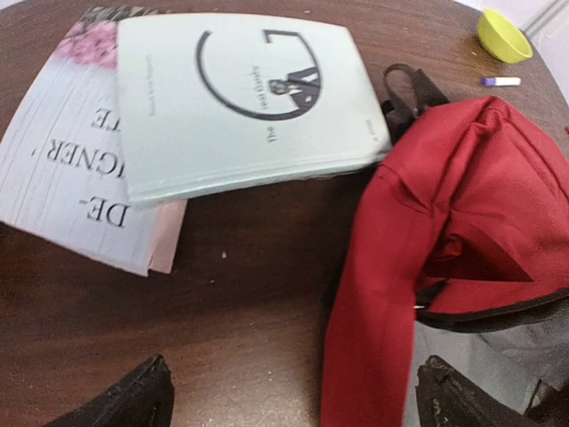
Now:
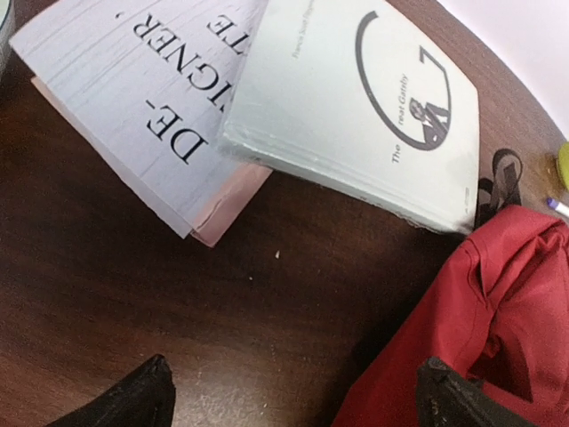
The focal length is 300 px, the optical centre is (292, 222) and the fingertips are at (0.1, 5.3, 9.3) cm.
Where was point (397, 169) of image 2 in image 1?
[278, 145]
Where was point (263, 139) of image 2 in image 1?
[156, 187]
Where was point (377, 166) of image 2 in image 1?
[257, 154]
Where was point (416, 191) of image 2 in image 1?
[306, 153]
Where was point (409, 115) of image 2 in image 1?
[271, 96]
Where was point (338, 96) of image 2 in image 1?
[199, 122]
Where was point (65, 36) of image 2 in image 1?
[8, 186]
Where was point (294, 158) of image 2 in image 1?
[185, 187]
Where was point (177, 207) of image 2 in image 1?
[130, 259]
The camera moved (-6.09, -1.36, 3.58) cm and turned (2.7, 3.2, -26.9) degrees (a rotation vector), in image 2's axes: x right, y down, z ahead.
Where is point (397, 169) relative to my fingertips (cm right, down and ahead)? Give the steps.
Same point in image 1: (278, 145)
Lens distortion: small
Without the rotation = (278, 145) rotated by (-2.7, -3.2, 26.9) degrees = (295, 157)
Shift in x = 295 − 397 = -102 px
Pixels from centre = 295 − 292 = 3 px
Depth = (focal length × move right − pixels from centre × move ahead) / shift = (300 × (-6.09) − 3 × 3.58) / (-102) = (-1827 − 10.74) / (-102) = -1837.74 / (-102) = 18.0 cm
Right of the camera ≈ 6.7 cm
Down from the camera ≈ -3.4 cm
Offset = (right, down, depth) − fingertips = (6.7, -3.4, 18.0) − (0.1, 5.3, 9.3) = (6.6, -8.7, 8.7) cm
Would closing now pinch that exact spot? no
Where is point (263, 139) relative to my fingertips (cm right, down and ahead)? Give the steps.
Same point in image 1: (156, 187)
Lens distortion: too large to triangulate
Depth ≈ 12.9 cm
Right of the camera = (x − centre x) × depth / focal length = (263 − 292) × 12.9 / 300 = -1.2 cm
Down from the camera = (y − centre y) × depth / focal length = (139 − 222) × 12.9 / 300 = -3.6 cm
Offset = (right, down, depth) − fingertips = (-1.2, -3.6, 12.9) − (0.1, 5.3, 9.3) = (-1.3, -8.9, 3.6) cm
Would closing now pinch that exact spot? no
